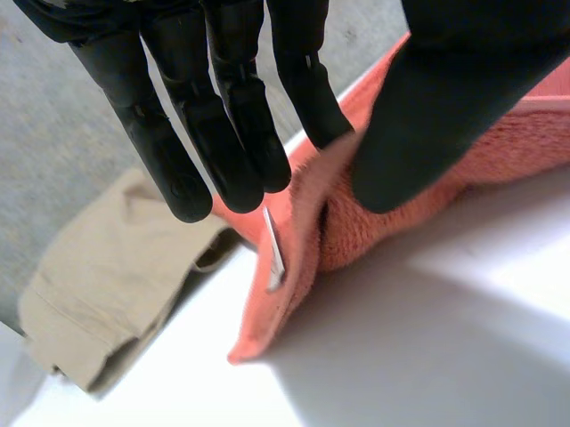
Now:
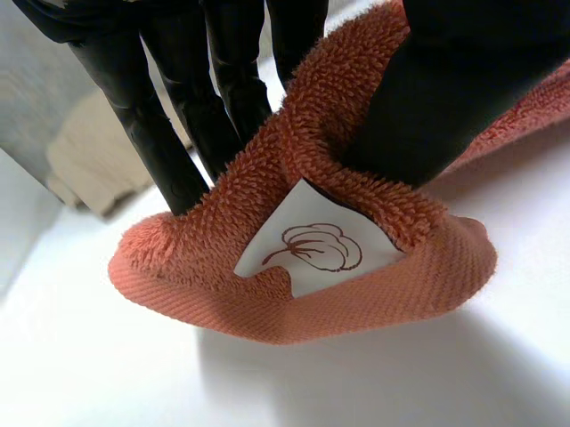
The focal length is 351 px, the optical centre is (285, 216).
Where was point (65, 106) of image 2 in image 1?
[53, 235]
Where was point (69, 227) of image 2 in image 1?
[48, 407]
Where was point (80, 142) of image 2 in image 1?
[60, 279]
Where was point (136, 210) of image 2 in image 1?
[141, 372]
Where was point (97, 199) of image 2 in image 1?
[81, 364]
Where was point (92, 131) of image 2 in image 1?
[75, 261]
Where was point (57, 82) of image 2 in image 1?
[42, 210]
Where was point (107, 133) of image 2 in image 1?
[95, 261]
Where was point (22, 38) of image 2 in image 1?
[1, 169]
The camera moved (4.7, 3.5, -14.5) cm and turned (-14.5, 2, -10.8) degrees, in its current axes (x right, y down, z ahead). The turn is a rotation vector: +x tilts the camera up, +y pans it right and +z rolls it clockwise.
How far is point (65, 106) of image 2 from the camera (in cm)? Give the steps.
In image 1: (53, 235)
Lens distortion: small
With the camera's turn undone = (53, 235) rotated by (14.5, -2, 10.8) degrees = (36, 97)
Shift in x = 36 - 65 = -29 px
Pixels from centre = 36 - 285 = -249 px
Depth = (focal length * move right - pixels from centre * move ahead) / shift = (351 * 4.7 - (-249) * (-14.5)) / (-29) = (1649.7 - 3610.5) / (-29) = -1960.8 / (-29) = 67.6 cm
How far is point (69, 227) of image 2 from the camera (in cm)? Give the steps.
In image 1: (48, 407)
Lens distortion: small
With the camera's turn undone = (48, 407) rotated by (14.5, -2, 10.8) degrees = (28, 263)
Shift in x = 28 - 69 = -41 px
Pixels from centre = 28 - 285 = -257 px
Depth = (focal length * move right - pixels from centre * move ahead) / shift = (351 * 4.7 - (-257) * (-14.5)) / (-41) = (1649.7 - 3726.5) / (-41) = -2076.8 / (-41) = 50.7 cm
